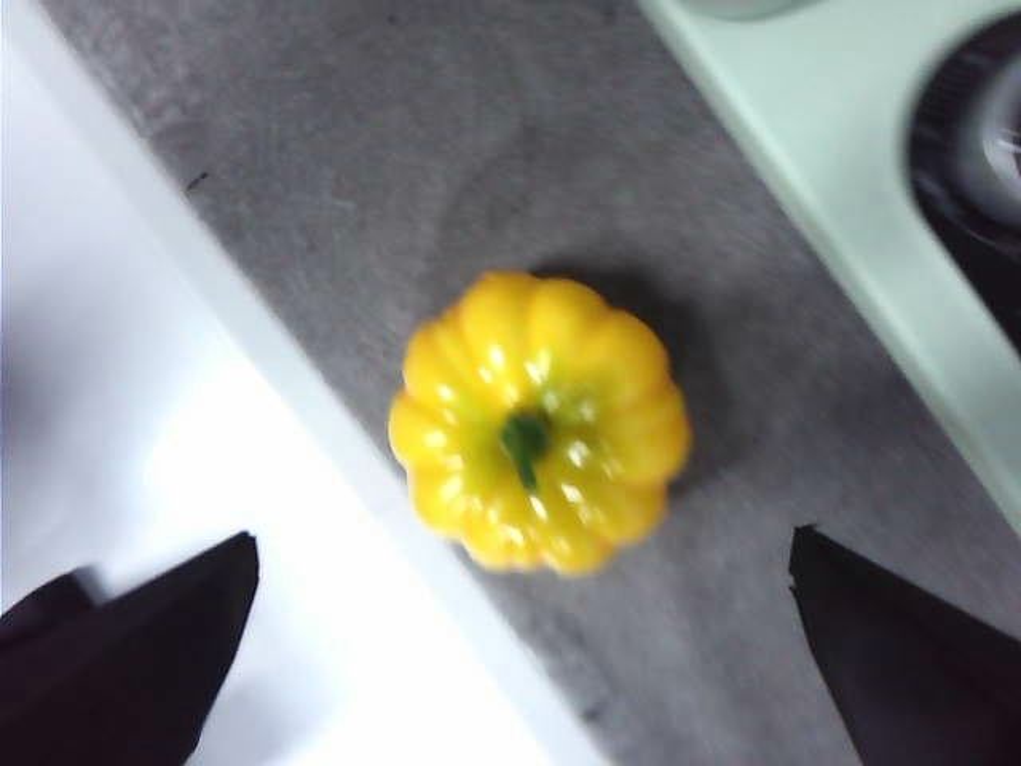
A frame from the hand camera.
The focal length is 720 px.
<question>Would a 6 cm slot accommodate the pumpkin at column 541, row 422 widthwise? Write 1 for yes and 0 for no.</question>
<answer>0</answer>
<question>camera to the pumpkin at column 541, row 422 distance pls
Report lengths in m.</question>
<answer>Around 0.177 m</answer>
